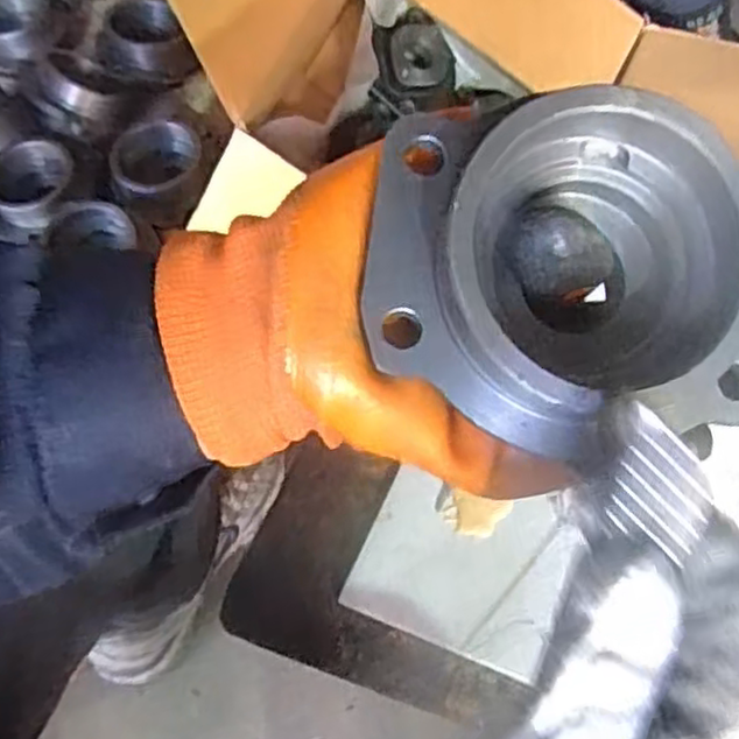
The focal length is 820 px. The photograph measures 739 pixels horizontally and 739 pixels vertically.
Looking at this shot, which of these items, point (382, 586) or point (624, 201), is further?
point (382, 586)

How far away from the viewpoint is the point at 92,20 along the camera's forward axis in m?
1.009

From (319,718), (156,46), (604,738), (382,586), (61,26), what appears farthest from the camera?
(61,26)

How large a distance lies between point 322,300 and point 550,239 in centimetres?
6.4

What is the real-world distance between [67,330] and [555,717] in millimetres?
174

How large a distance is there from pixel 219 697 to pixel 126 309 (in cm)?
59.6

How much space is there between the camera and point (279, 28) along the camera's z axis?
2.214 feet

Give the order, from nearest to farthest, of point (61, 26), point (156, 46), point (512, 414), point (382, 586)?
point (512, 414) → point (382, 586) → point (156, 46) → point (61, 26)

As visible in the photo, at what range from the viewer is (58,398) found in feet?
0.801

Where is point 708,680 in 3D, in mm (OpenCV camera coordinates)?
(66, 60, 151)

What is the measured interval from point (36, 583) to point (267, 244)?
141 millimetres

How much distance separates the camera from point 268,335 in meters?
0.227

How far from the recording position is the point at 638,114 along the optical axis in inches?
8.48

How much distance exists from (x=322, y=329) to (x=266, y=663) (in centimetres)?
60.0

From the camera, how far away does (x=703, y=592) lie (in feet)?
0.511

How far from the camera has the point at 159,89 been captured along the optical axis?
0.920 metres

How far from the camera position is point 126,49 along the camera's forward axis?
35.20 inches

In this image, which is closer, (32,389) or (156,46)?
(32,389)

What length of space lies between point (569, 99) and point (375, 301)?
2.87 inches

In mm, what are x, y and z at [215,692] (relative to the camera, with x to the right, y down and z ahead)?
(-141, 296, 749)

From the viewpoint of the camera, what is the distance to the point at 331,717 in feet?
2.407

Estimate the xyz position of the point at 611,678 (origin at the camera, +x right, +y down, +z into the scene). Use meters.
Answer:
(0.048, 0.061, 0.155)
